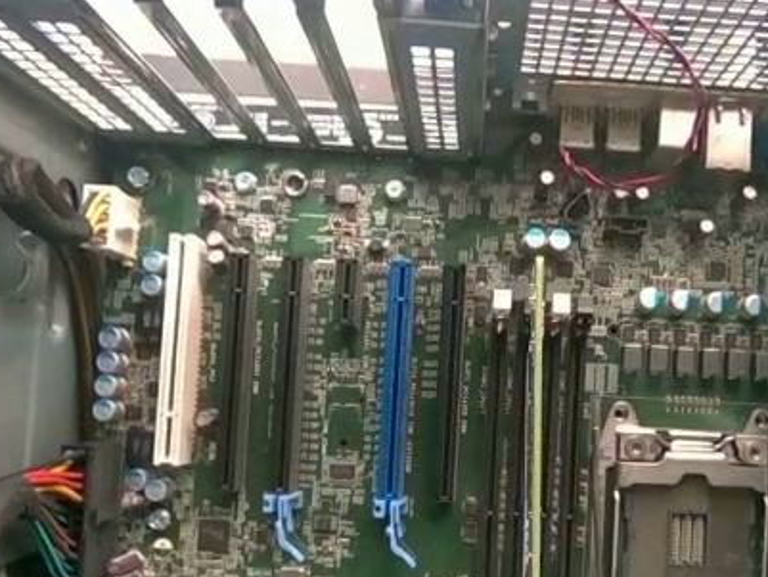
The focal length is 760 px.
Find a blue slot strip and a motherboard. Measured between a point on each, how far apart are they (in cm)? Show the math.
Blue slot strip: at (389, 507), depth: about 28.4 cm
Motherboard: at (431, 407), depth: about 29.5 cm
Gap in the image plane: about 4.0 cm
Depth gap = 29.5 - 28.4 = 1.1 cm
Total distance = sqrt(gap in the image plane^2 + depth gap^2) = sqrt(4.0^2 + 1.1^2) = 4.1 cm
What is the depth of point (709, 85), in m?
0.27
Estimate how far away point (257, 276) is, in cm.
29.4
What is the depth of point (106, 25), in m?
0.20
